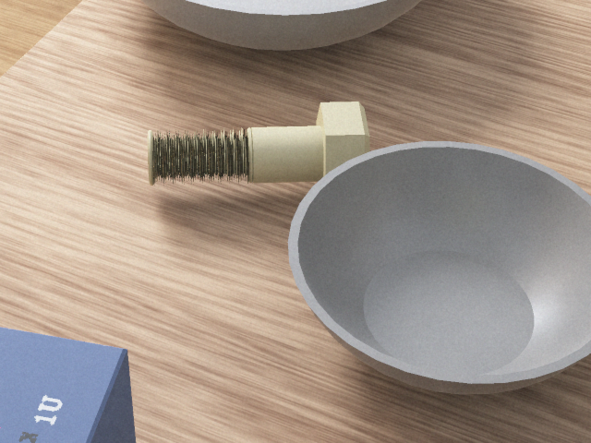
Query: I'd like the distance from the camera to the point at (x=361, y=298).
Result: 39.3 cm
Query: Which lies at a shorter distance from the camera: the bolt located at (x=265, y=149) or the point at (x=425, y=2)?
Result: The bolt located at (x=265, y=149)
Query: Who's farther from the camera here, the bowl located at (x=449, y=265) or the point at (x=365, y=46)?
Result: The point at (x=365, y=46)
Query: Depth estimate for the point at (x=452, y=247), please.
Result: 41.1 cm
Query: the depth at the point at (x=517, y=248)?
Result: 40.5 cm
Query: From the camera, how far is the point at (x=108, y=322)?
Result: 38.8 cm
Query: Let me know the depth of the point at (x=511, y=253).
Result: 40.6 cm
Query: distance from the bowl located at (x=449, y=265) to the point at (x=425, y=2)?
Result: 16.4 cm
